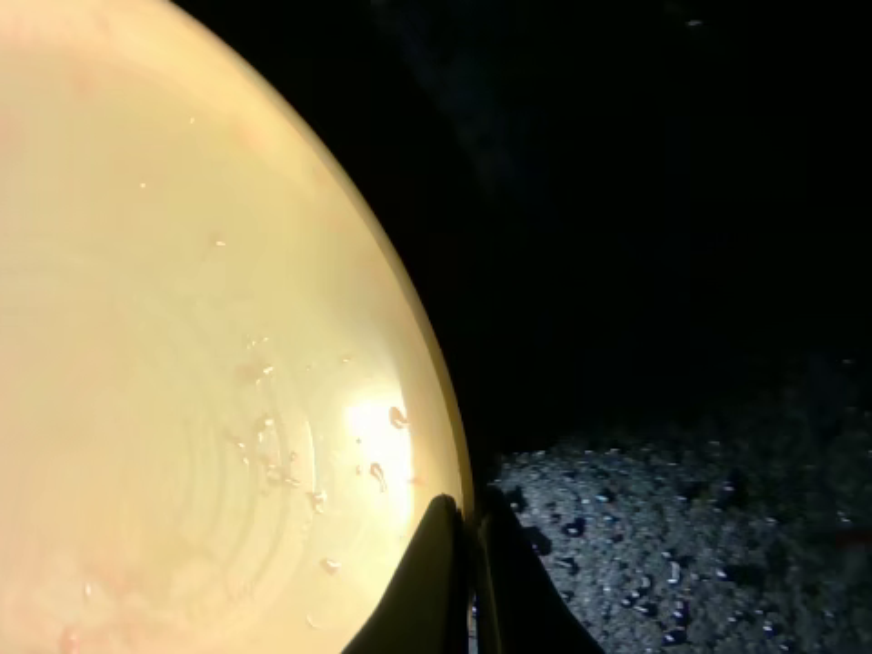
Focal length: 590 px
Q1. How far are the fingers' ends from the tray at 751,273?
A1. 64 mm

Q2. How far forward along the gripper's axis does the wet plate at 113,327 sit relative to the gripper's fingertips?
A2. 45 mm

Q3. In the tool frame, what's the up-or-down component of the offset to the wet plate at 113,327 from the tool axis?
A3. 17 mm up

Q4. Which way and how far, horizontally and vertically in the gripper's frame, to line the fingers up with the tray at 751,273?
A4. 47 mm right, 40 mm up

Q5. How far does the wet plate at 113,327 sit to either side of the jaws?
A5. 75 mm left

